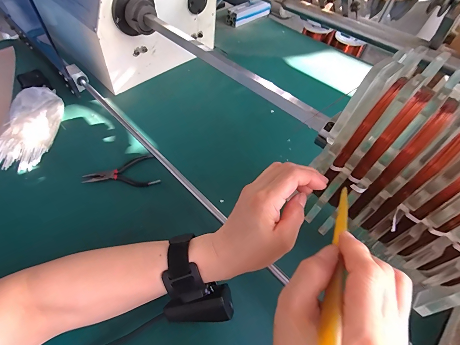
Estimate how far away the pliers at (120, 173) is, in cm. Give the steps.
Edge pixels: (81, 179), (153, 157)
Physical size parallel to the image plane ≈ 12.6 cm
Size in the image = √((153 − 81)² + (179 − 157)²) = 75 px
Focal length ≈ 260 px
Depth = focal length × physical size / size in the image = 260 × 12.6 / 75 = 43.7 cm
